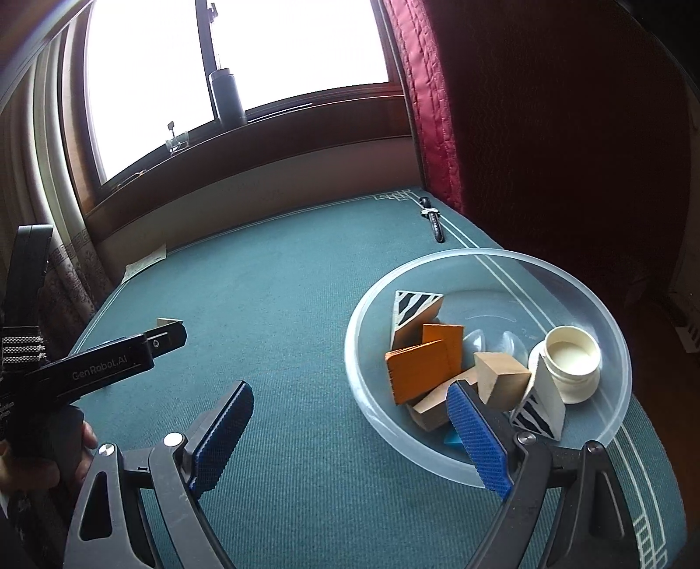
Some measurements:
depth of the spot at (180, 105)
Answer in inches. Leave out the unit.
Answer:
19.1
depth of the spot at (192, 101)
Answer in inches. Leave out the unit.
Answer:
19.2
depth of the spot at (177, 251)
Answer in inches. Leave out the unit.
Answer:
21.9
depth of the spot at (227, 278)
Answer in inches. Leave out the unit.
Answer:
14.9
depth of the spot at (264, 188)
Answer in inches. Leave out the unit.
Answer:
23.1
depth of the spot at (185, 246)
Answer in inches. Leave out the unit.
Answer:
22.2
